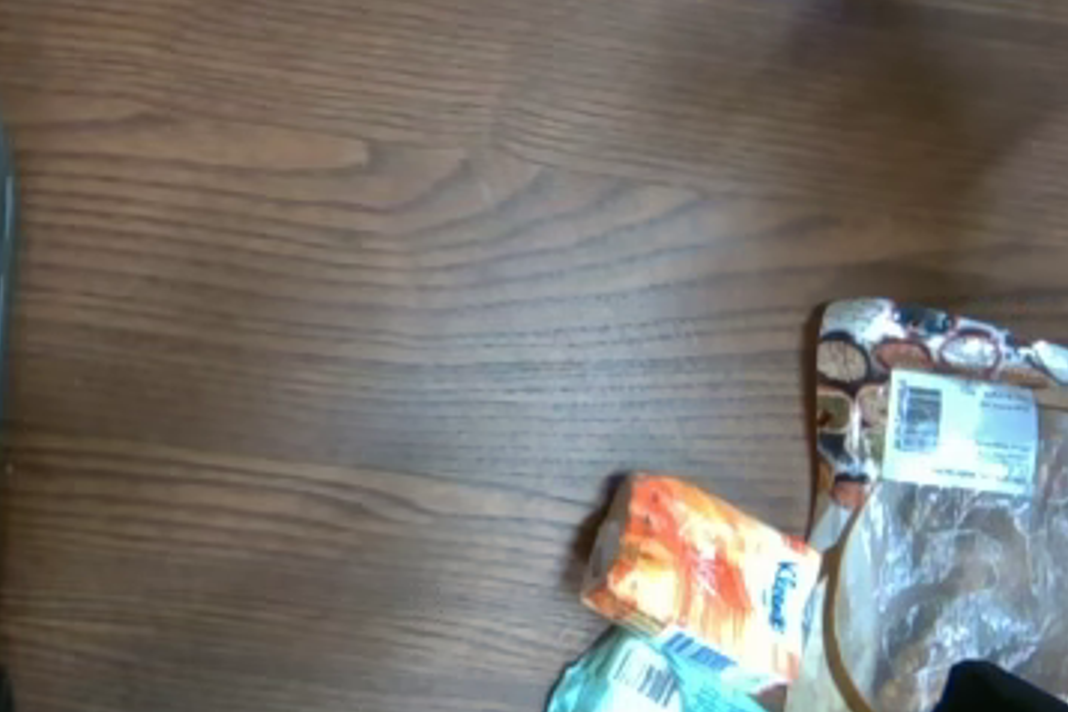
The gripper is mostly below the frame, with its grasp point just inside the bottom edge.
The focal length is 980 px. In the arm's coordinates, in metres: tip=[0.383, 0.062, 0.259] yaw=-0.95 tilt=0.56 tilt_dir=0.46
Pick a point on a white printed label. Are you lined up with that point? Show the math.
White printed label: pixel (958, 447)
Going straight down, the gripper lands at: (387, 518)
Gap right in the picture: about 0.200 m
Gap up in the picture: about 0.028 m
Picture right, in the arm's axes = (cos(yaw), sin(yaw)) = (cos(-0.95), sin(-0.95)) = (0.582, -0.813)
Picture up, in the arm's axes = (-sin(yaw), cos(yaw)) = (0.813, 0.582)
Move = gap right * picture right + gap up * picture up = 0.200 * (0.582, -0.813) + 0.028 * (0.813, 0.582) = (0.139, -0.146) m
Target = tip + move = (0.383, 0.062) + (0.139, -0.146) = (0.522, -0.084) m
Distance to move = sqrt(0.139^2 + (-0.146)^2) = 0.202 m
Lined up (within 0.02 m)? 0.202 >= 0.02, so no
